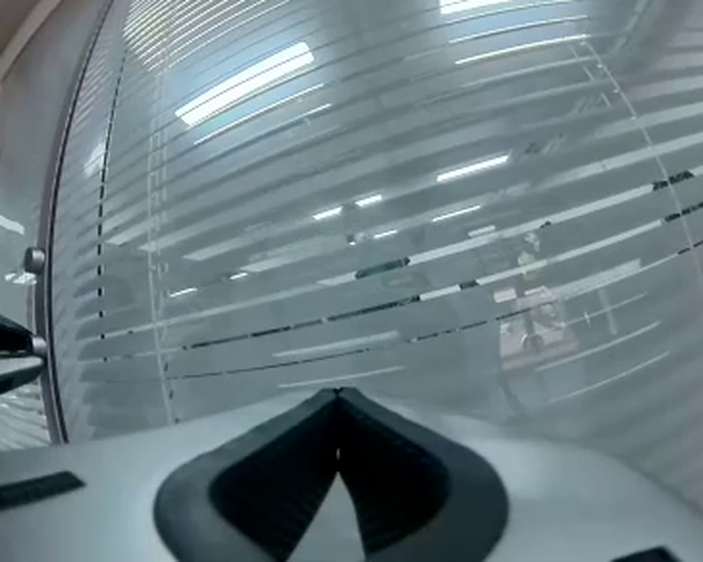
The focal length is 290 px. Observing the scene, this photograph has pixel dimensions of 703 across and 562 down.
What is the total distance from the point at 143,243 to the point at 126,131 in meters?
0.145

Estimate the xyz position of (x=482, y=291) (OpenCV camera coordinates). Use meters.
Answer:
(0.073, 0.007, 0.157)

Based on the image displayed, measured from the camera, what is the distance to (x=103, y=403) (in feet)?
0.728

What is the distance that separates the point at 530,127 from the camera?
152 mm

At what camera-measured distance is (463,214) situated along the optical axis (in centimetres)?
16.1

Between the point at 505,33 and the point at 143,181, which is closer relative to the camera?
the point at 505,33

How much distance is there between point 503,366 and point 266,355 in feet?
0.472

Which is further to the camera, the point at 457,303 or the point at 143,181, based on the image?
the point at 143,181

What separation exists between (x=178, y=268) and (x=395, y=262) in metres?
0.168

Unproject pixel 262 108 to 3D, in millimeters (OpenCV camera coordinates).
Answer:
(-69, -135, 199)

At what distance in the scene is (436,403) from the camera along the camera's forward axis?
159 mm

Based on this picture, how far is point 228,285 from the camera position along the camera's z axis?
196mm

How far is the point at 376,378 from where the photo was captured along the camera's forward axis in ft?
0.552

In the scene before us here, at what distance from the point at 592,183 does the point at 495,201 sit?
0.209 ft

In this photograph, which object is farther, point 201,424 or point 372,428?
point 201,424

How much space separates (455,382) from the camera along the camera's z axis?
158 mm

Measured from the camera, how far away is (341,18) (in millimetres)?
188

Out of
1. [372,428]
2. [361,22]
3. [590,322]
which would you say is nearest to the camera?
[372,428]

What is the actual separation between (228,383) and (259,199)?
0.133 metres

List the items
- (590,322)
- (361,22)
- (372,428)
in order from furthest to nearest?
(361,22) > (590,322) > (372,428)

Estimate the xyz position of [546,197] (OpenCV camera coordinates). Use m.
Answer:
(0.114, -0.047, 0.149)

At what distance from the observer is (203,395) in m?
0.196

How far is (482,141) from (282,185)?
13.4cm
